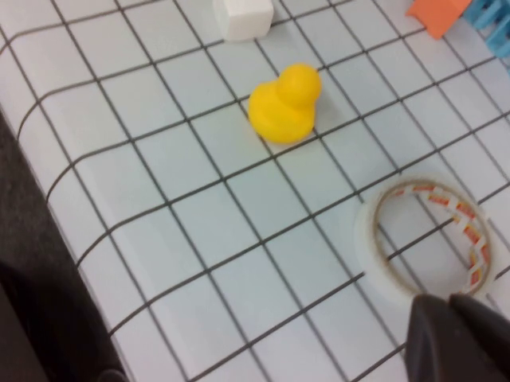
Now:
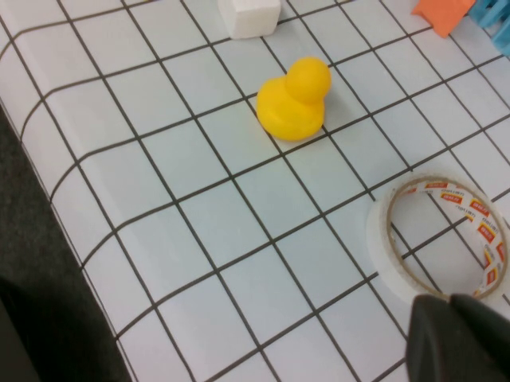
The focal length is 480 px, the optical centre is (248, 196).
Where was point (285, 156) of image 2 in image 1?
[276, 158]
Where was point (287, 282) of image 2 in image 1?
[275, 282]
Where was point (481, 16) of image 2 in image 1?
[476, 17]
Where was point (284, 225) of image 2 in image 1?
[274, 226]
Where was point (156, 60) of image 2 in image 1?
[150, 62]
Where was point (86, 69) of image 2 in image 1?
[80, 72]
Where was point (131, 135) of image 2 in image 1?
[125, 138]
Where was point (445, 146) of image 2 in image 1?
[434, 149]
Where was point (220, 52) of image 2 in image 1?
[213, 54]
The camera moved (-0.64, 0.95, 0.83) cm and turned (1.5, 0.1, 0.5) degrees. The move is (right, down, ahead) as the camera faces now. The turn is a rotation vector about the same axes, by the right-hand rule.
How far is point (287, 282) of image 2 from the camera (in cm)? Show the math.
In image 1: (275, 282)
Lens distortion: small
Without the rotation = (275, 282) rotated by (-1.5, -0.1, -0.5) degrees = (275, 295)
Disparity in y = 295 - 282 = 13 px
Pixels from centre = 295 - 196 = 99 px
Depth = (focal length * move down - pixels from centre * move ahead) / disparity = (480 * 0.95 - 99 * 0.83) / 13 = (456 - 82.17) / 13 = 373.83 / 13 = 28.8 cm
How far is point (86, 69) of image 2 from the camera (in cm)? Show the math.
In image 1: (80, 72)
Lens distortion: small
Without the rotation = (80, 72) rotated by (-1.5, -0.1, -0.5) degrees = (79, 87)
Disparity in y = 87 - 69 = 18 px
Pixels from centre = 87 - 196 = -109 px
Depth = (focal length * move down - pixels from centre * move ahead) / disparity = (480 * 0.95 - (-109) * 0.83) / 18 = (456 - (-90.47)) / 18 = 546.47 / 18 = 30.4 cm
